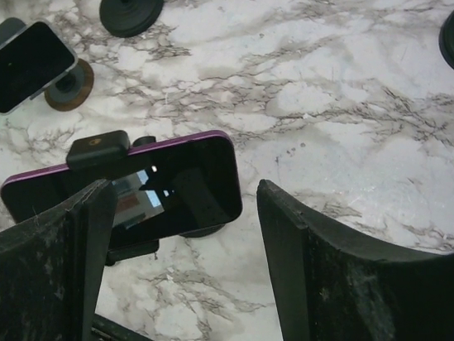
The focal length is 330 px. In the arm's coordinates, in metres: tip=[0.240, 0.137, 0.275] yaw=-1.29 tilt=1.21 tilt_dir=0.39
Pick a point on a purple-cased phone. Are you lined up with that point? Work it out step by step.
Purple-cased phone: pixel (215, 133)
Going straight down, the gripper lands at: (222, 207)
Offset right in the image ≈ 0.005 m, after correcting for the viewing angle (in raw pixels, the point is left of the landing spot)
Offset up in the image ≈ 0.040 m
Image right, in the arm's axes = (cos(yaw), sin(yaw)) = (cos(-1.29), sin(-1.29)) = (0.277, -0.961)
Image up, in the arm's axes = (-sin(yaw), cos(yaw)) = (0.961, 0.277)
Move = offset right × image right + offset up × image up = 0.005 × (0.277, -0.961) + 0.040 × (0.961, 0.277) = (0.040, 0.006) m
Target = tip + move = (0.240, 0.137) + (0.040, 0.006) = (0.280, 0.143) m
Length of the move = √(0.040² + 0.006²) = 0.040 m
Lined up (within 0.02 m)? 0.040 ≥ 0.02, so no
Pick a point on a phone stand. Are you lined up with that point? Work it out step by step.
Phone stand: pixel (132, 2)
Going straight down, the gripper lands at: (222, 207)
Offset right in the image ≈ -0.168 m
Offset up in the image ≈ 0.350 m
Image right, in the arm's axes = (cos(yaw), sin(yaw)) = (cos(-1.29), sin(-1.29)) = (0.277, -0.961)
Image up, in the arm's axes = (-sin(yaw), cos(yaw)) = (0.961, 0.277)
Move = offset right × image right + offset up × image up = -0.168 × (0.277, -0.961) + 0.350 × (0.961, 0.277) = (0.290, 0.258) m
Target = tip + move = (0.240, 0.137) + (0.290, 0.258) = (0.530, 0.395) m
Length of the move = √(0.290² + 0.258²) = 0.388 m
Lined up (within 0.02 m)? 0.388 ≥ 0.02, so no
